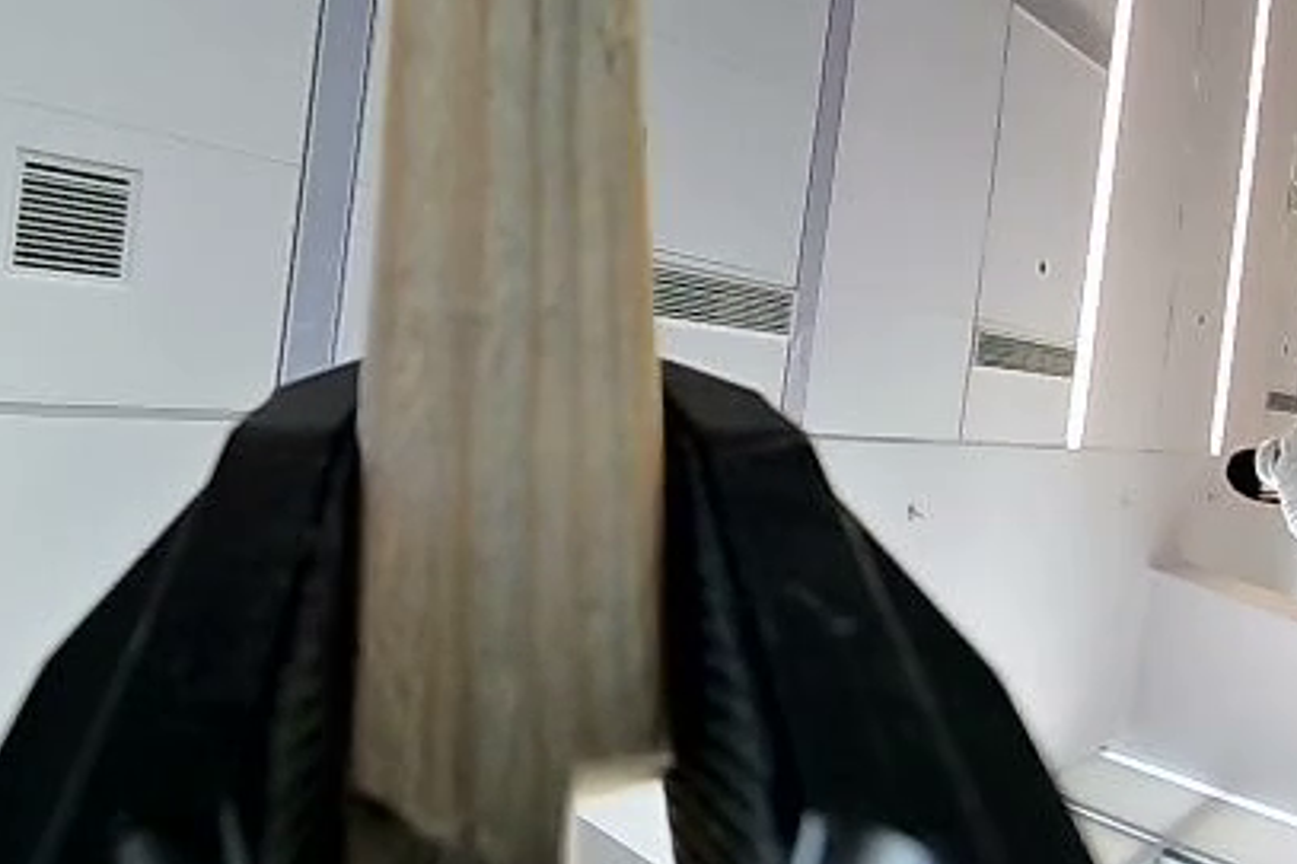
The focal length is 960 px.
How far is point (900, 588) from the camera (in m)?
0.062
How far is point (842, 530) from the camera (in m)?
0.065
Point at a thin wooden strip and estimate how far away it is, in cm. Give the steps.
Position in the image: (508, 674)
Opposite edges: (374, 327), (651, 338)
Apparent size = √((651 − 374)² + (338 − 327)²) = 277 px
Physical size ≈ 2.1 cm
Distance = focal length × physical size / apparent size = 960 × 2.1 / 277 = 7.3 cm
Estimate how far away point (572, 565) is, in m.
0.069
